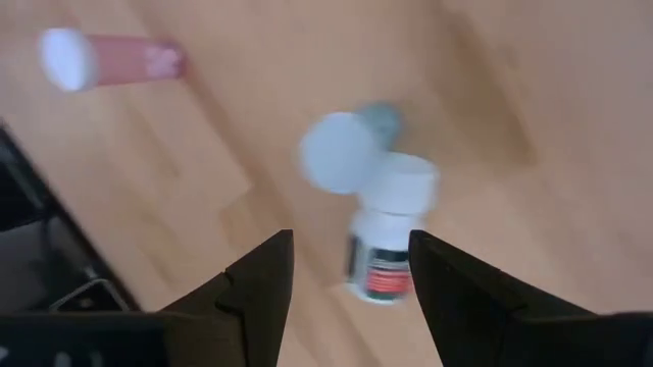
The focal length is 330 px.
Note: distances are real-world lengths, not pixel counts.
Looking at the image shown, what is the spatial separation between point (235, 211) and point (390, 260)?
0.406 feet

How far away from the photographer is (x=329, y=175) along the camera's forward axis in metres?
0.112

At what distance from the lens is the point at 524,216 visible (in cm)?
15.2

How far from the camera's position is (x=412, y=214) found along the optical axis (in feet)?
0.429

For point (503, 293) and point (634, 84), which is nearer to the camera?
point (503, 293)

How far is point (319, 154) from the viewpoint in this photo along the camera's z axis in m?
0.111

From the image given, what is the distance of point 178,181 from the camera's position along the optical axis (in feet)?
0.755

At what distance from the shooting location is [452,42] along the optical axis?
139 millimetres

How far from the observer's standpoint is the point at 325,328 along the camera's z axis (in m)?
0.225

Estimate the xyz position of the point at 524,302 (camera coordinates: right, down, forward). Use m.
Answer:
(0.037, 0.021, 0.061)

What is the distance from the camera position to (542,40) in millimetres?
127

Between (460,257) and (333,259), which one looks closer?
(460,257)

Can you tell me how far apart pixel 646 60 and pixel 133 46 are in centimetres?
22.1

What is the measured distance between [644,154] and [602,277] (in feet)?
0.190

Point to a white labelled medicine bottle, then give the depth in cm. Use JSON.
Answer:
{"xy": [387, 245], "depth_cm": 13.0}

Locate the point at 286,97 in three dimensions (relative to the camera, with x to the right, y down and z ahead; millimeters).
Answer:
(-19, -48, 177)

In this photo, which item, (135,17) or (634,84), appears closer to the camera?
(634,84)

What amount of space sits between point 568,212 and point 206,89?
196 mm

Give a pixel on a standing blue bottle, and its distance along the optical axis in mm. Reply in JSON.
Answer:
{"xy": [342, 153], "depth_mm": 108}
